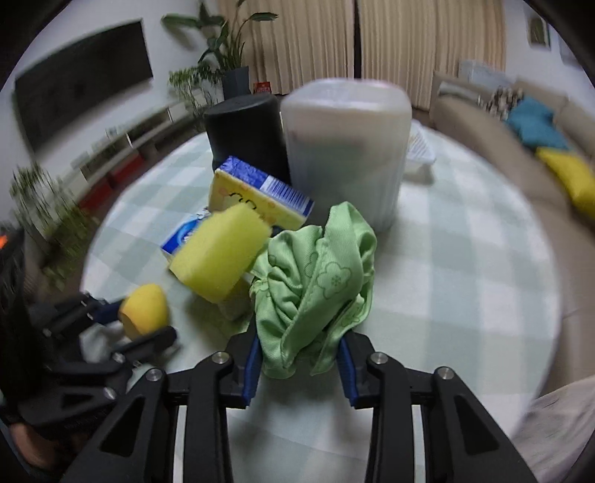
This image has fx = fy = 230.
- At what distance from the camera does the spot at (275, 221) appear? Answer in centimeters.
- It's roughly 16.0 cm from the lens.
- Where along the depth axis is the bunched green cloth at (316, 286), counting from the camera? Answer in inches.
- Close to 3.3 in.
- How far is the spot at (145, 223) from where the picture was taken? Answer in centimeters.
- That's 24.8 cm.
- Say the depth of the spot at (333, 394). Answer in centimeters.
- It's 12.2 cm away.
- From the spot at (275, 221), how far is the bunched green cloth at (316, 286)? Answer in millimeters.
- About 87 mm apart.
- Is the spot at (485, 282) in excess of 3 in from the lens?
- yep
